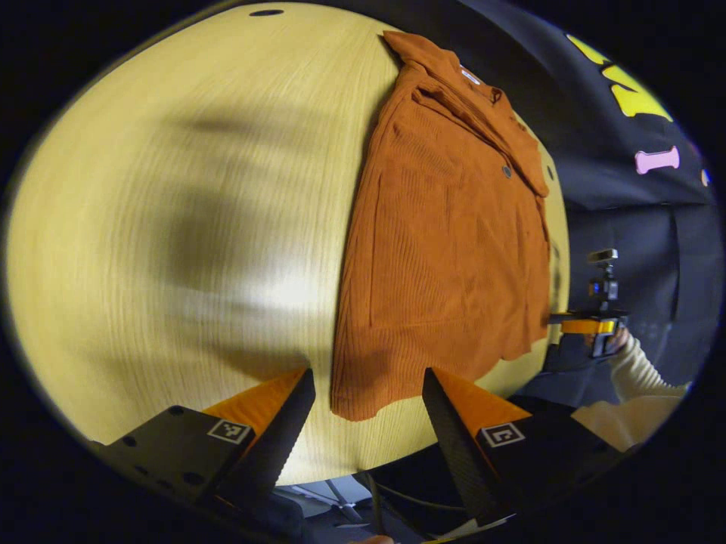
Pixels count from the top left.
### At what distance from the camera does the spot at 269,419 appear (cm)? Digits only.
7.7

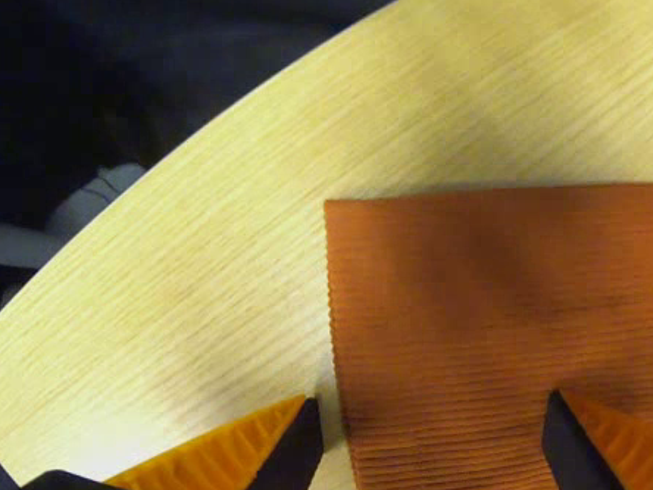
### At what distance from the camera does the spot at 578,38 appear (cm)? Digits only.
14.2

